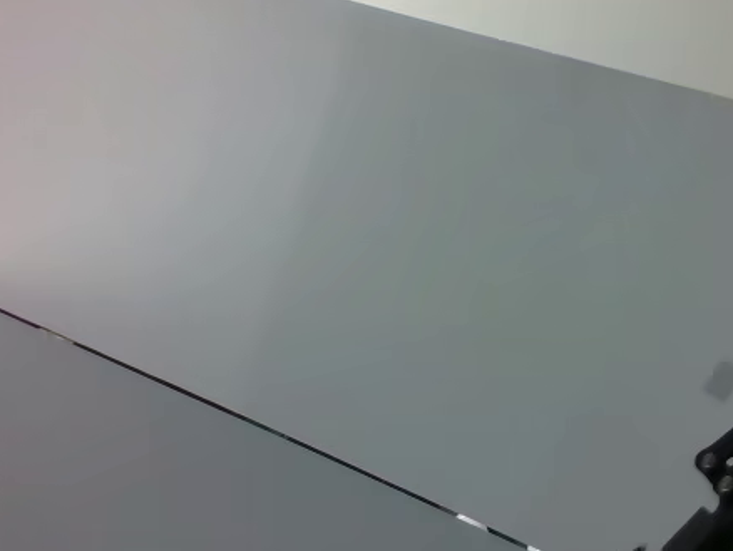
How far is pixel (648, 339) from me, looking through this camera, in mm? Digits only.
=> 740
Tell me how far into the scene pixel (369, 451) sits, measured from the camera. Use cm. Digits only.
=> 86.0
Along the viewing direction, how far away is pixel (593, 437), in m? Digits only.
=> 0.772
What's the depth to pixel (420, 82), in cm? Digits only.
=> 77.5
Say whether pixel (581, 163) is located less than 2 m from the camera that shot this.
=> Yes.
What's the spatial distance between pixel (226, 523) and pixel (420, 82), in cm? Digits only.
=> 36.4
